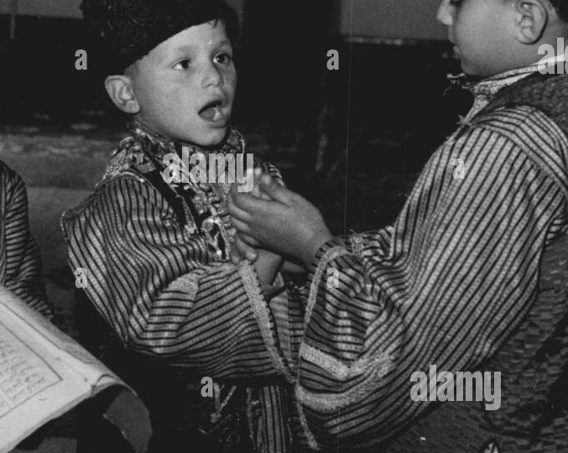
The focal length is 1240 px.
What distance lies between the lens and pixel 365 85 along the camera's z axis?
24.6 ft

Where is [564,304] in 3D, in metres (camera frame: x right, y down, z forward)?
(0.38, 0.10, 1.70)

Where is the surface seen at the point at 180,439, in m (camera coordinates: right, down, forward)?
(-0.17, 0.35, 2.02)

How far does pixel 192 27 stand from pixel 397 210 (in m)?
3.73

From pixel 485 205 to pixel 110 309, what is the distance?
23.0 inches

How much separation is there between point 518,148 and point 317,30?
19.6ft

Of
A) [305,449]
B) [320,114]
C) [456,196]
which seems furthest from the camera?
[320,114]

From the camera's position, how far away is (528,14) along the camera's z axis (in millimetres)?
1757

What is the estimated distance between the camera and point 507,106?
169 cm

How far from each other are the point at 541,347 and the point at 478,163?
0.91 feet

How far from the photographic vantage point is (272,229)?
175 cm

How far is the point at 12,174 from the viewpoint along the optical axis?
7.11ft

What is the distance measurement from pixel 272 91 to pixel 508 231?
5.79 meters

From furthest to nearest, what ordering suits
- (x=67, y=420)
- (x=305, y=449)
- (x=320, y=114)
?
(x=320, y=114)
(x=67, y=420)
(x=305, y=449)

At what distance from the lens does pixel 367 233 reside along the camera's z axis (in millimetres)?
1830

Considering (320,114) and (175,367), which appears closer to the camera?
(175,367)

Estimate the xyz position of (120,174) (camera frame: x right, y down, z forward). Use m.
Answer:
(-0.26, -0.08, 1.92)

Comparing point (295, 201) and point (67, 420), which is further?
point (67, 420)

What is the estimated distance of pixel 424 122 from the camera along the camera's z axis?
6.90 m

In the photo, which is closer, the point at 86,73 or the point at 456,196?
the point at 456,196

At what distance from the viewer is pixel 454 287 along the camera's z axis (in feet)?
5.40

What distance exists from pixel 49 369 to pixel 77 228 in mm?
290

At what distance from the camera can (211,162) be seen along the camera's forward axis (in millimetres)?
2026
